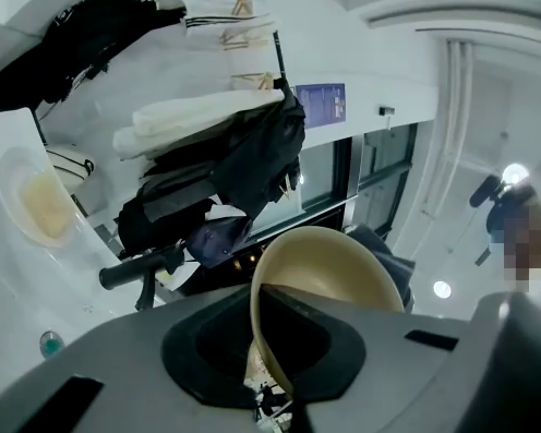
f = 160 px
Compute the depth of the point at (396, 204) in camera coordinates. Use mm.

roughly 3250 mm

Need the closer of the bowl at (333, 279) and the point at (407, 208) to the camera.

the bowl at (333, 279)

